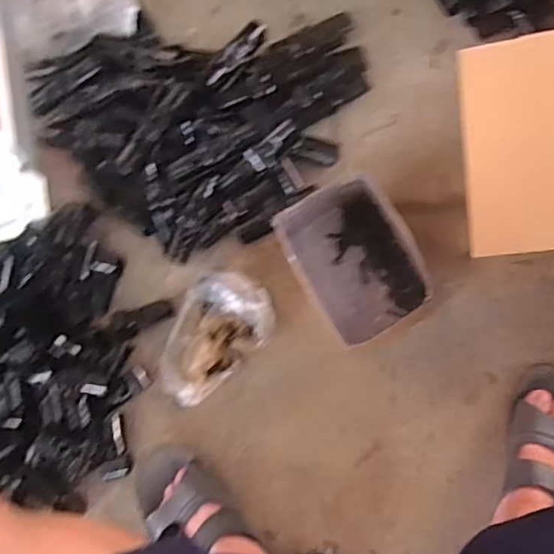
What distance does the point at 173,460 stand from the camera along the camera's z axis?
78.4 cm

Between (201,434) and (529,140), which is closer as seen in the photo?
(529,140)

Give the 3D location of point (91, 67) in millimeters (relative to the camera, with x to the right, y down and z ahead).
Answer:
(-263, -304, 921)

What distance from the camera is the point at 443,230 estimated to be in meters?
0.795

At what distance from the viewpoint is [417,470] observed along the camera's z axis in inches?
28.63

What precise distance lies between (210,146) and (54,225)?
252 millimetres

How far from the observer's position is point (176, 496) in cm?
76.5

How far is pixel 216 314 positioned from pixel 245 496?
24.4 centimetres

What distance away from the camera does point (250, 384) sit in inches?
30.90

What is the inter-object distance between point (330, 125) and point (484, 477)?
532 mm

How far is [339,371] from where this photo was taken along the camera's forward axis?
763 millimetres

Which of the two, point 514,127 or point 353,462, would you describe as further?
point 353,462

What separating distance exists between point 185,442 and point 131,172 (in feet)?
1.203

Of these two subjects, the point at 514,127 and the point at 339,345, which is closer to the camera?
the point at 514,127

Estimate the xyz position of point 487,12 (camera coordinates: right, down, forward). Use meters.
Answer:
(0.307, -0.385, 0.825)

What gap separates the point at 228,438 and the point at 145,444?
0.368 feet

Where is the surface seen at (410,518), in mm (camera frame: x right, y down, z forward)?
(172, 311, 718)

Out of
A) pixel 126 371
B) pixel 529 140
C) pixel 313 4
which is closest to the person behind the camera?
pixel 529 140

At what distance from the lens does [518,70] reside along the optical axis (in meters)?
0.643

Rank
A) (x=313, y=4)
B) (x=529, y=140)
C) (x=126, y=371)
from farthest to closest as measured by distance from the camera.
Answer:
(x=313, y=4), (x=126, y=371), (x=529, y=140)

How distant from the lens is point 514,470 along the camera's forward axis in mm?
655

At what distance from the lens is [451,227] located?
79.3cm

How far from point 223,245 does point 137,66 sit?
0.294 meters
